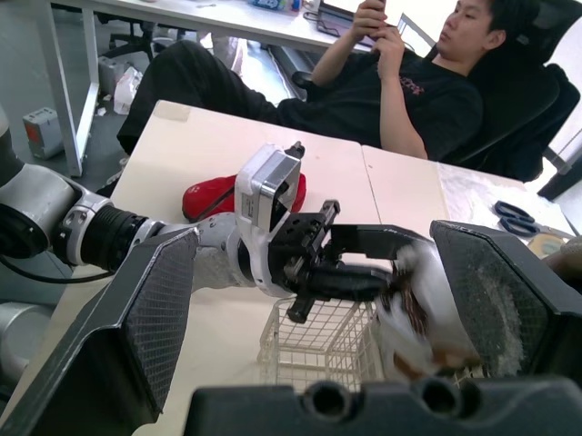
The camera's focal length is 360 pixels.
Find out if point (387, 388) is farther than 1.1 inches from the camera
=> Yes.
Tell me the distance between the camera and point (163, 368). Give it in inches.
=> 2.9 inches.
Along the viewing direction, how far away is point (307, 379)? Give it in inches.
=> 14.0 inches.
From the camera, how far is point (356, 89)? Give it in inches.
=> 39.1 inches.
how far between point (307, 379) and point (335, 357)
Give it in inches.
=> 1.4 inches.
Depth-wise, which is further back, point (564, 370) or point (255, 163)?
=> Point (255, 163).
So how far away from us is point (335, 357) in this picture? Give it in inches.
=> 14.4 inches.
